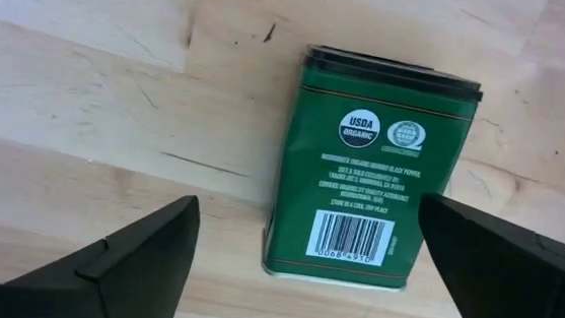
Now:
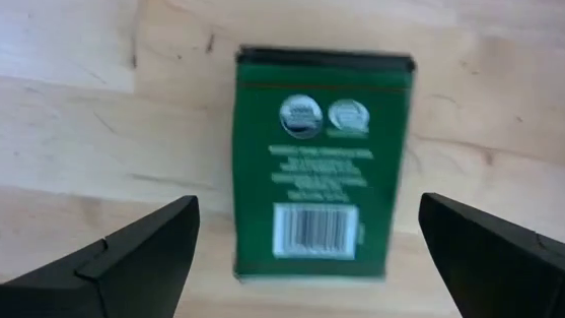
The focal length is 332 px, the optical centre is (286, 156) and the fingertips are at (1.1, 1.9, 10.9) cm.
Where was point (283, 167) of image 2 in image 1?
[331, 174]
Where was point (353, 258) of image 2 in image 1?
[380, 266]
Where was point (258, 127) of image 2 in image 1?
[315, 133]
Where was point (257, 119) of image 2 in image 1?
[316, 125]
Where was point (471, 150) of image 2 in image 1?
[502, 175]
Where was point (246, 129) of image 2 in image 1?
[303, 133]
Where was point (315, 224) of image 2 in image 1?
[351, 231]
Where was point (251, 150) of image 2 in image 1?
[303, 154]
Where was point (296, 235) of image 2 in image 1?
[331, 239]
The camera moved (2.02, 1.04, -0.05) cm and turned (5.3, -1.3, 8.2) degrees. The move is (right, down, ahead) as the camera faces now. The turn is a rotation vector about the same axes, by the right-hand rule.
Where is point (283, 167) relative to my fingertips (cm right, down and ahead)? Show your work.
Same point in image 1: (331, 174)
Lens distortion: small
With the camera's turn undone = (331, 174) rotated by (-5.3, 1.3, -8.2) degrees = (343, 198)
Shift in x = 343 - 283 = 60 px
Pixels from centre = 343 - 286 = 57 px
Depth = (focal length * move right - pixels from centre * move ahead) / shift = (332 * 2.02 - 57 * (-0.05)) / 60 = (670.64 - (-2.85)) / 60 = 673.49 / 60 = 11.2 cm
Right of the camera = (x - centre x) * depth / focal length = (283 - 286) * 11.2 / 332 = -0.1 cm
Down from the camera = (y - centre y) * depth / focal length = (167 - 156) * 11.2 / 332 = 0.4 cm
From the fingertips = (right, down, depth) - fingertips = (-0.1, 0.4, 11.2) - (1.1, 1.9, 10.9) = (-1.2, -1.5, 0.3) cm
Would closing now pinch that exact spot? maybe
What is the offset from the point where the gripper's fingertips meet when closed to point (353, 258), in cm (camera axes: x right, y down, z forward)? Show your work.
Same point in image 1: (380, 266)
Lens distortion: small
With the camera's turn undone = (380, 266) rotated by (-5.3, 1.3, -8.2) degrees = (409, 286)
Shift in x = 409 - 353 = 56 px
Pixels from centre = 409 - 286 = 123 px
Depth = (focal length * move right - pixels from centre * move ahead) / shift = (332 * 2.02 - 123 * (-0.05)) / 56 = (670.64 - (-6.15)) / 56 = 676.79 / 56 = 12.1 cm
Right of the camera = (x - centre x) * depth / focal length = (353 - 286) * 12.1 / 332 = 2.4 cm
Down from the camera = (y - centre y) * depth / focal length = (258 - 156) * 12.1 / 332 = 3.7 cm
From the fingertips = (right, down, depth) - fingertips = (2.4, 3.7, 12.1) - (1.1, 1.9, 10.9) = (1.3, 1.8, 1.2) cm
Would closing now pinch that exact spot? no
